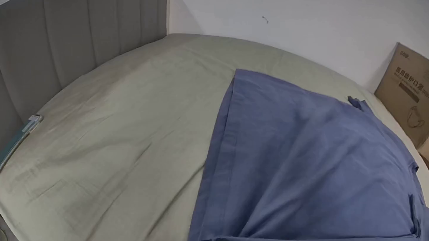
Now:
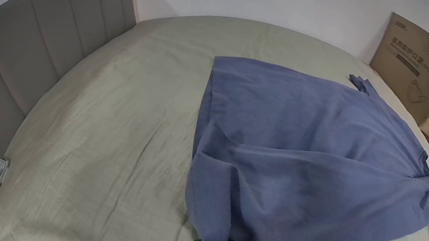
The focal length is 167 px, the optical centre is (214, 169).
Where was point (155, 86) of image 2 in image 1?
[187, 83]
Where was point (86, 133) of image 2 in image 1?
[127, 104]
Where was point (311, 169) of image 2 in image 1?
[304, 148]
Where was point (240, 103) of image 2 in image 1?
[253, 102]
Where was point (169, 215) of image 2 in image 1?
[193, 160]
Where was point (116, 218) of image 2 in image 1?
[149, 159]
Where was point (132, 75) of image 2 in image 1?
[168, 72]
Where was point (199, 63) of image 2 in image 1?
[222, 72]
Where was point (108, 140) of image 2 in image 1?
[148, 110]
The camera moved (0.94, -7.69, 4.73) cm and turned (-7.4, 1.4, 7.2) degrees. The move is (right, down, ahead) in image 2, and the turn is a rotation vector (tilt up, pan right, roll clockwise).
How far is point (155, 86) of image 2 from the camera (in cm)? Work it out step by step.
In image 1: (187, 83)
Lens distortion: too large to triangulate
Depth ≈ 25.1 cm
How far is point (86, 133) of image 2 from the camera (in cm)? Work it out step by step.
In image 1: (127, 104)
Lens distortion: too large to triangulate
Depth ≈ 19.8 cm
